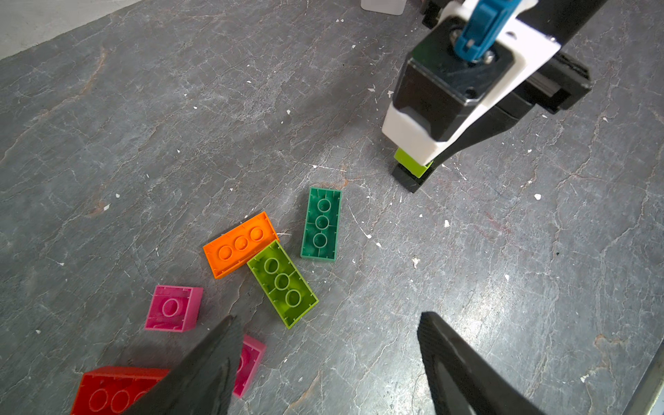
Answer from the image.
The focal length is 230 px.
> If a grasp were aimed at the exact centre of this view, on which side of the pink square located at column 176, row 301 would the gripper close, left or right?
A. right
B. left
A.
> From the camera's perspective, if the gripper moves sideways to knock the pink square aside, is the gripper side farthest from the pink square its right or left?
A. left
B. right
B.
